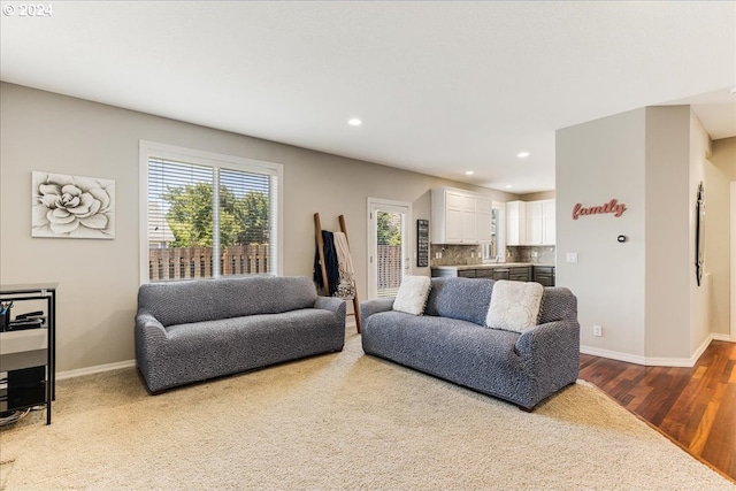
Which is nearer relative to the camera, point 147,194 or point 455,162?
point 147,194

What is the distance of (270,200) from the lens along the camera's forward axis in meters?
4.80

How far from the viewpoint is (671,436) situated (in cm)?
228

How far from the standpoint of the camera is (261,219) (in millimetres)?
4715

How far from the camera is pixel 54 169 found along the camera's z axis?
328cm

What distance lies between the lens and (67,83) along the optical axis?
10.1 feet

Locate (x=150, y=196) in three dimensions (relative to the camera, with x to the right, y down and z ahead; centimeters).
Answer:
(-233, -53, 384)

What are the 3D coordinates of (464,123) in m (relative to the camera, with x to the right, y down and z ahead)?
(1.09, -1.39, 4.10)

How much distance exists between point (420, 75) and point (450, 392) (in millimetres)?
2618

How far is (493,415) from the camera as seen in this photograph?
101 inches

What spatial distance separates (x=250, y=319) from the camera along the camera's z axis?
3.71 meters

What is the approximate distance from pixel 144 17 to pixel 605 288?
4.73 meters

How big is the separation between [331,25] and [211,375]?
9.70ft

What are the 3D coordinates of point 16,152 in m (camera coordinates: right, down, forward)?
(-3.05, -0.81, 3.12)

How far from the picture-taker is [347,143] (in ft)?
15.9

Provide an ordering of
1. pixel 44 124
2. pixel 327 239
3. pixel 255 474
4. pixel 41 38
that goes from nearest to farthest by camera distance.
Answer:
pixel 255 474 < pixel 41 38 < pixel 44 124 < pixel 327 239

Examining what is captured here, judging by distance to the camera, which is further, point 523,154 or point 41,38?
point 523,154

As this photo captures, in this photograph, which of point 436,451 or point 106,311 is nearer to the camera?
point 436,451

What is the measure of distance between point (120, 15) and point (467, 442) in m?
3.34

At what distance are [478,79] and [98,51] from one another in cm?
288

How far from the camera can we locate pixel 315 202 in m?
5.20

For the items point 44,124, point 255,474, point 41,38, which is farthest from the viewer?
point 44,124

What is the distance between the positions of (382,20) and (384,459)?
261 cm
